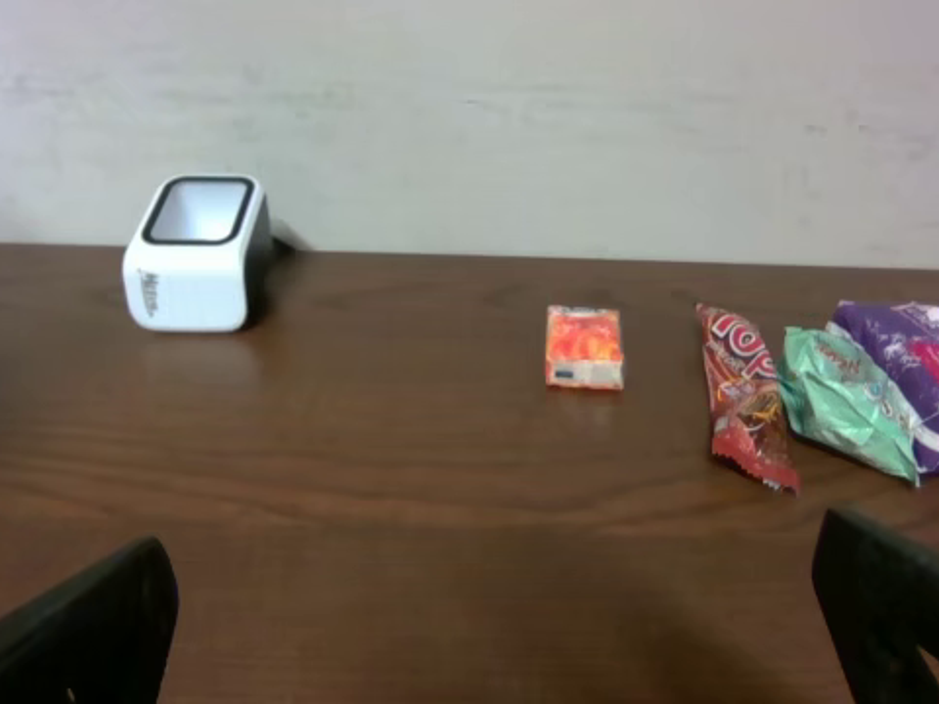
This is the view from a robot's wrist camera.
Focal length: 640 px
[request] Work out how far the gripper fingertips are from the orange box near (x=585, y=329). Reply in plain English.
[reply] Estimated at 0.359 metres.
[request] Work out how far the gripper fingertips are from the red sachet. Reply in plain English.
[reply] Estimated at 0.323 metres.
[request] Work out how far the gripper fingertips are from the white box-shaped scanner. Reply in plain English.
[reply] Estimated at 0.424 metres.
